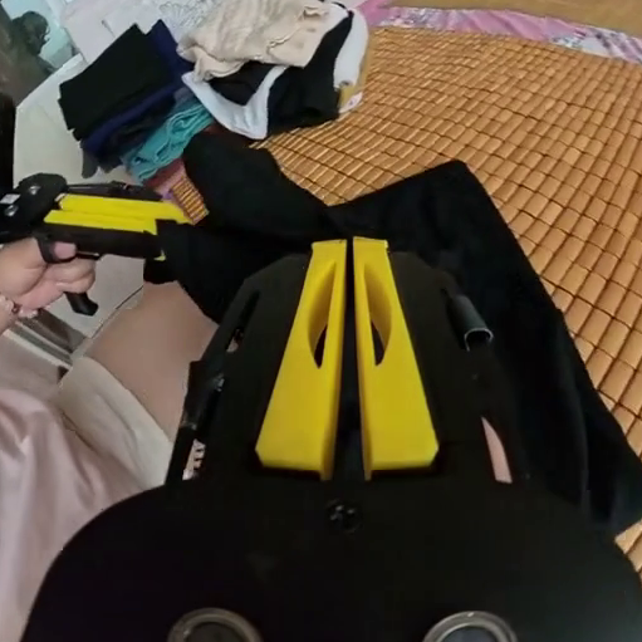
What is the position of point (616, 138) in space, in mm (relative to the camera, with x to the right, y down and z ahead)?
(438, -243, 354)

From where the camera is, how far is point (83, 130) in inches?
22.87

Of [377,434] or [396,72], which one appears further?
[396,72]

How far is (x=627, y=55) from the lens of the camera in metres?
0.402

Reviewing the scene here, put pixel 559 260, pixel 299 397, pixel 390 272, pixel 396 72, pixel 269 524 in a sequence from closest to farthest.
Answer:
pixel 269 524, pixel 299 397, pixel 390 272, pixel 559 260, pixel 396 72

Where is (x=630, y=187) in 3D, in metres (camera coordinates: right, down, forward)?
(0.401, -0.148, 0.322)

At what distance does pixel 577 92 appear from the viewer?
41.8 cm

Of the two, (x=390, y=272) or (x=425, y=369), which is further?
(x=390, y=272)

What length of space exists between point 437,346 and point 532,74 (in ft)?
2.343

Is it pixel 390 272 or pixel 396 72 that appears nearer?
pixel 390 272

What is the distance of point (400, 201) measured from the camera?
440 mm

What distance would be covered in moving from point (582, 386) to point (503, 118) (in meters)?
0.440

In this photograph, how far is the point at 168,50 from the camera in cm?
57.9

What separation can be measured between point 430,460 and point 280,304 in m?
0.052

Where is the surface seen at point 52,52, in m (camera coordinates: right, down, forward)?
(-0.939, -0.818, 0.741)

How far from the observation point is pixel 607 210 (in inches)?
12.93

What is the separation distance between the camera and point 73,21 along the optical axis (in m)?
0.629

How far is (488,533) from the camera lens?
0.047 metres

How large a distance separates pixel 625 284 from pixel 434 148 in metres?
0.344

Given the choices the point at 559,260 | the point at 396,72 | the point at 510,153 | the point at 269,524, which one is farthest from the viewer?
the point at 396,72

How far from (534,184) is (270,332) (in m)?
0.456

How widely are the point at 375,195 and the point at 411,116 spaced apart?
22.3 centimetres

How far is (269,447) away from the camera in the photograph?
0.066 meters
